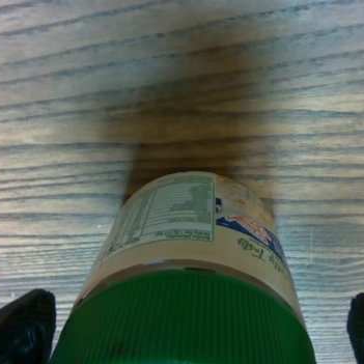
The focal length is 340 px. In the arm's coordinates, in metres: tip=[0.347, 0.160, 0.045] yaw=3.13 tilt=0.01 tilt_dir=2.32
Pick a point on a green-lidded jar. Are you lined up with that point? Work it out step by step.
Green-lidded jar: at (192, 260)
Going straight down, the gripper lands at: (204, 217)
Gap right in the picture ≈ -0.003 m
Gap up in the picture ≈ 0.022 m, ignoring height (the point only appears below the landing spot because of the viewpoint)
Picture right, in the arm's axes = (cos(yaw), sin(yaw)) = (cos(3.13), sin(3.13)) = (-1.000, 0.012)
Picture up, in the arm's axes = (-sin(yaw), cos(yaw)) = (-0.012, -1.000)
Move = gap right * picture right + gap up * picture up = -0.003 * (-1.000, 0.012) + 0.022 * (-0.012, -1.000) = (0.003, -0.022) m
Target = tip + move = (0.347, 0.160) + (0.003, -0.022) = (0.350, 0.138) m
Length of the move = sqrt(0.003^2 + (-0.022)^2) = 0.022 m
Lined up (within 0.02 m)? 0.022 >= 0.02, so no
